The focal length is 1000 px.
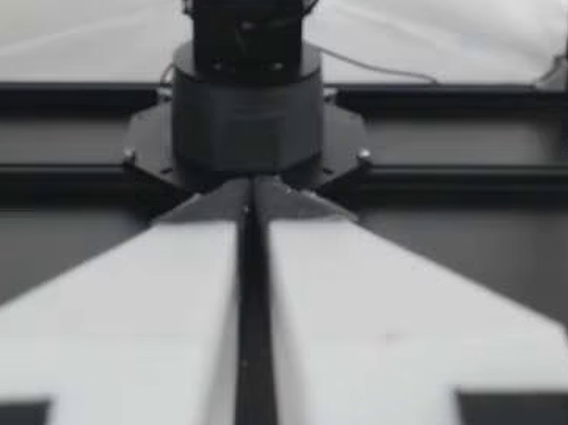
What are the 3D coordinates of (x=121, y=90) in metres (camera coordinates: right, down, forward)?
(-0.154, -0.116, 0.944)

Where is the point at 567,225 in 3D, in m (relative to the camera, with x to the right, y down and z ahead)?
(0.214, 0.009, 0.764)

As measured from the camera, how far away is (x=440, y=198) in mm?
798

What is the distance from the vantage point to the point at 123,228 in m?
0.752

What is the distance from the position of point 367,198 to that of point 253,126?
0.370 feet

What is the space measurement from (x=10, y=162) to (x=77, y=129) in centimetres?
8.0

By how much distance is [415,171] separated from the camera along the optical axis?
804 mm

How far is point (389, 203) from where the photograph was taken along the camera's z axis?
31.08 inches

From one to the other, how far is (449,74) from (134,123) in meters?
0.351

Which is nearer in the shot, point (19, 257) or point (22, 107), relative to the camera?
point (19, 257)

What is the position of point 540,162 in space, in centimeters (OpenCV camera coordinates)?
(21.8, -4.3, 85.4)

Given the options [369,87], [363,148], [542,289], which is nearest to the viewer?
[542,289]

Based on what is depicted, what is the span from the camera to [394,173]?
2.630 ft

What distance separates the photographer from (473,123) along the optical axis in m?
0.920

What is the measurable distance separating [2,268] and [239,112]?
0.675ft

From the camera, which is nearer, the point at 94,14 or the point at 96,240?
the point at 96,240

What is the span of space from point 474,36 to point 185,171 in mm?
380

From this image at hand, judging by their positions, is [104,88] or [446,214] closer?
[446,214]

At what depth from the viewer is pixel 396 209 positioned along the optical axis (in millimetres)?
782

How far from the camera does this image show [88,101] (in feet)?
3.092

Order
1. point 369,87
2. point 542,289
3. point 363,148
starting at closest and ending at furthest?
point 542,289 → point 363,148 → point 369,87

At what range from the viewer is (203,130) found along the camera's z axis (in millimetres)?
769

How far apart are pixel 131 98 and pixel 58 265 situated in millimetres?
281
